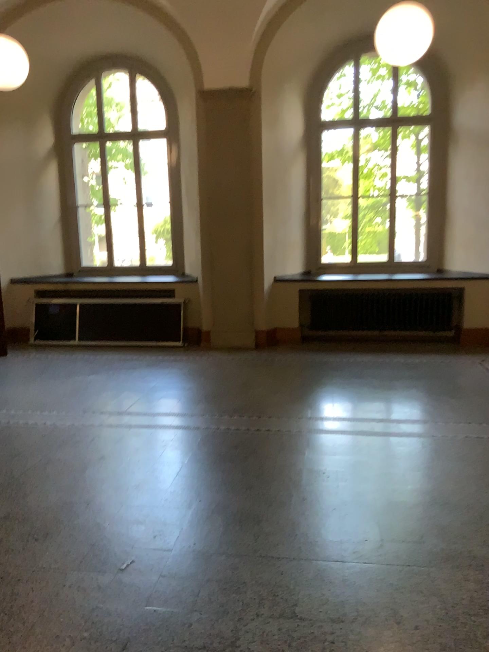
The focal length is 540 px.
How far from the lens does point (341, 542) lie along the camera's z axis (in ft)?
8.51

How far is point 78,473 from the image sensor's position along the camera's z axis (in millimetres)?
3404

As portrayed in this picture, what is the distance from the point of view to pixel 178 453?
3709 millimetres

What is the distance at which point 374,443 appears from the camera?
3.81m

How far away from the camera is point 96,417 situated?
14.6 feet

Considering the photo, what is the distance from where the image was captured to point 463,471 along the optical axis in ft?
10.9

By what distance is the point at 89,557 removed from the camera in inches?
99.0

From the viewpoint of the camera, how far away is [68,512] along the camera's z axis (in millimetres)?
2934

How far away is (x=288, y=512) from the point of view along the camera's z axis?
290cm

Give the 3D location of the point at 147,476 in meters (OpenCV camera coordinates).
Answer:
(-0.59, 0.97, 3.36)

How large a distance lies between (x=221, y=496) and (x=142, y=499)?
17.6 inches

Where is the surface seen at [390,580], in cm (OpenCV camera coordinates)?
(62, 111, 230)

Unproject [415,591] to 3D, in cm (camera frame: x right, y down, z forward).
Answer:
(71, 112, 224)

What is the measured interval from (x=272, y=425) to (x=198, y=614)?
7.06 ft

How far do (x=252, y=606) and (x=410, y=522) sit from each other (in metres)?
1.01
